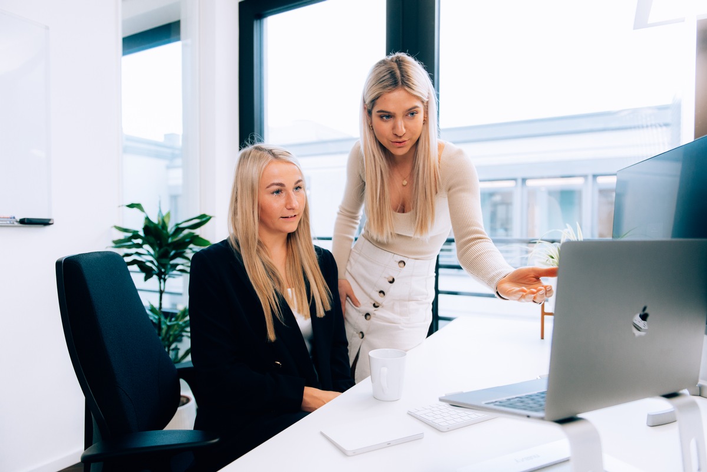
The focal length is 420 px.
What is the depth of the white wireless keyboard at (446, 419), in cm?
79.9
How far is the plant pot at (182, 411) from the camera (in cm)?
212.1
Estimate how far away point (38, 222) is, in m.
1.904
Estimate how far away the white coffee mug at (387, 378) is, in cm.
88.2
